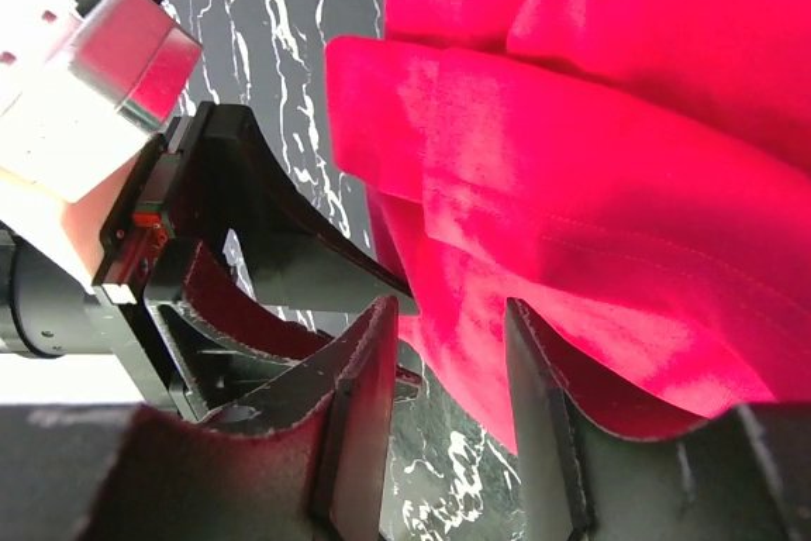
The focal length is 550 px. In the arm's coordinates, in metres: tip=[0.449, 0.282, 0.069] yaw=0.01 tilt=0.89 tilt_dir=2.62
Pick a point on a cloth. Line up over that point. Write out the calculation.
Cloth: at (621, 117)
Going straight down, the gripper lands at: (503, 278)
Gap right in the image: about 0.029 m
Gap up in the image: about 0.053 m
Image right, in the arm's axes = (cos(yaw), sin(yaw)) = (cos(0.01), sin(0.01)) = (1.000, 0.010)
Image up, in the arm's axes = (-sin(yaw), cos(yaw)) = (-0.010, 1.000)
Move = gap right * image right + gap up * image up = 0.029 * (1.000, 0.010) + 0.053 * (-0.010, 1.000) = (0.028, 0.053) m
New position = tip + move = (0.449, 0.282) + (0.028, 0.053) = (0.477, 0.335) m
Distance to move = sqrt(0.028^2 + 0.053^2) = 0.060 m
Lined up before moving (within 0.02 m)? 0.060 >= 0.02, so no
